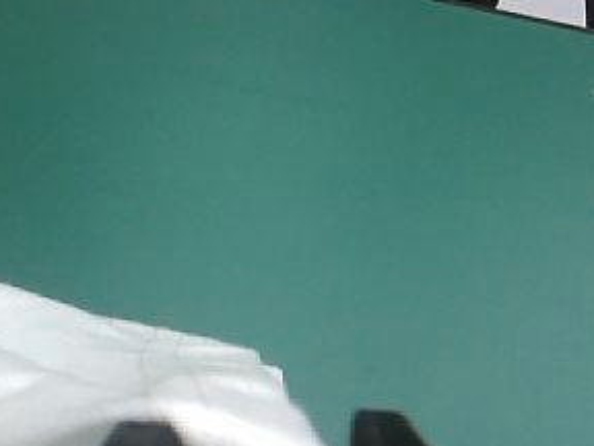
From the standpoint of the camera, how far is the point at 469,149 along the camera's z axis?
0.323 meters

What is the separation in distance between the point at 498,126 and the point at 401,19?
0.167 feet

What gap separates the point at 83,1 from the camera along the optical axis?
0.343m

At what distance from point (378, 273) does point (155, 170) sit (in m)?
0.076

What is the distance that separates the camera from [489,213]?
314 mm

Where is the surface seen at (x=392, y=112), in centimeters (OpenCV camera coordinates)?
(3.1, -3.5, 32.8)

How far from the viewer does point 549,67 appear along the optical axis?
1.110 feet

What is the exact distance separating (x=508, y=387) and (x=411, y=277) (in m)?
0.041

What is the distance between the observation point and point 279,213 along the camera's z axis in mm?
310

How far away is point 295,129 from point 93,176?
2.58 inches

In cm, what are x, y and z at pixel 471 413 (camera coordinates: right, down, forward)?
(4.8, 5.3, 28.5)

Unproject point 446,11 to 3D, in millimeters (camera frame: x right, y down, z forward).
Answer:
(50, -72, 347)

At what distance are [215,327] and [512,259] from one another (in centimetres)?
9.1

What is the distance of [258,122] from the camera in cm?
32.4

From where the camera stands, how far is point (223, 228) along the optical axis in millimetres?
307

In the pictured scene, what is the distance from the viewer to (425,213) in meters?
0.313

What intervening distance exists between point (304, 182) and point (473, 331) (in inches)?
2.68

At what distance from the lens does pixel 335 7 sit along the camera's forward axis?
0.346 metres
